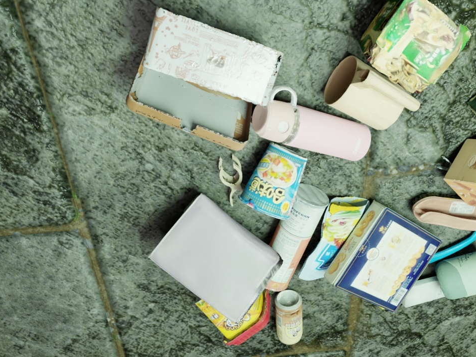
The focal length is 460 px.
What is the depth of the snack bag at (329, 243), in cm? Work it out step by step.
Edge pixels: (352, 196), (305, 280)
Actual span parallel to the image plane ≈ 19.0 cm
Span in the image = √((352 - 305)² + (280 - 196)²) = 96 px
Distance from the camera = focal length · actual span / span in the image = 460 · 19.0 / 96 = 91.0 cm
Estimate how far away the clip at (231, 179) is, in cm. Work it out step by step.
Edge pixels: (232, 154), (231, 206)
Actual span parallel to the image plane ≈ 9.3 cm
Span in the image = √((232 - 231)² + (206 - 154)²) = 52 px
Distance from the camera = focal length · actual span / span in the image = 460 · 9.3 / 52 = 82.3 cm
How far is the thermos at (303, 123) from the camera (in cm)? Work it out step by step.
Edge pixels: (257, 104), (362, 158)
Actual span parallel to the image plane ≈ 18.8 cm
Span in the image = √((362 - 257)² + (158 - 104)²) = 118 px
Distance from the camera = focal length · actual span / span in the image = 460 · 18.8 / 118 = 73.3 cm
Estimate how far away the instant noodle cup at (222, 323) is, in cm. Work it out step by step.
Edge pixels: (196, 305), (269, 293)
Actual span parallel to the image plane ≈ 15.0 cm
Span in the image = √((269 - 196)² + (305 - 293)²) = 74 px
Distance from the camera = focal length · actual span / span in the image = 460 · 15.0 / 74 = 93.2 cm
